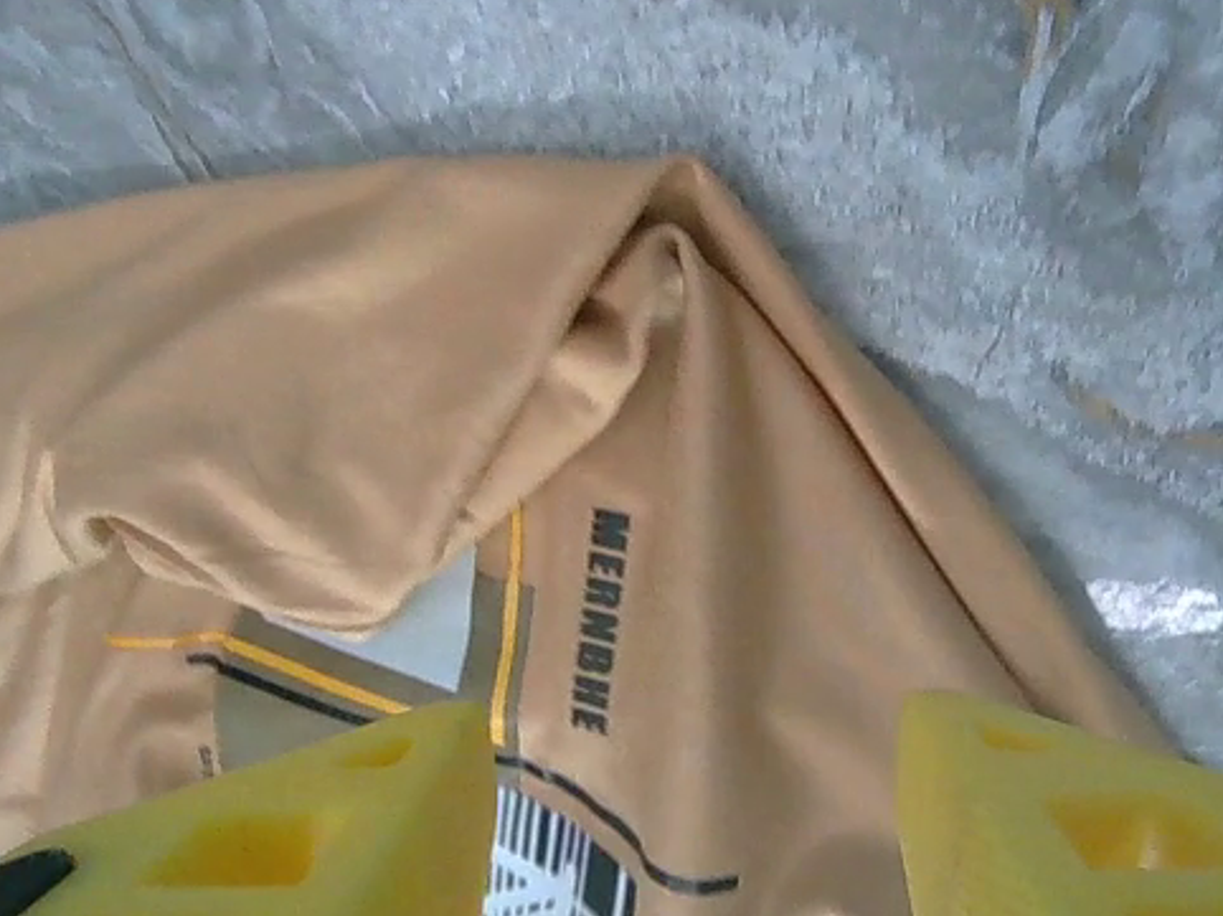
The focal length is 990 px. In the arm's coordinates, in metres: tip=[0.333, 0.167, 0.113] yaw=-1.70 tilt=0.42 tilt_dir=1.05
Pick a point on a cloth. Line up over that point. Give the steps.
Cloth: pixel (249, 369)
Spot straight below the gripper: (880, 446)
Offset right in the picture ≈ -0.128 m
Offset up in the picture ≈ 0.005 m
Picture right, in the arm's axes = (cos(yaw), sin(yaw)) = (cos(-1.70), sin(-1.70)) = (-0.129, -0.992)
Picture up, in the arm's axes = (-sin(yaw), cos(yaw)) = (0.992, -0.129)
Move = offset right × picture right + offset up × picture up = -0.128 × (-0.129, -0.992) + 0.005 × (0.992, -0.129) = (0.021, 0.126) m
Target = tip + move = (0.333, 0.167) + (0.021, 0.126) = (0.354, 0.293) m
Length of the move = √(0.021² + 0.126²) = 0.128 m
Already lined up (within 0.02 m)? 0.128 ≥ 0.02, so no
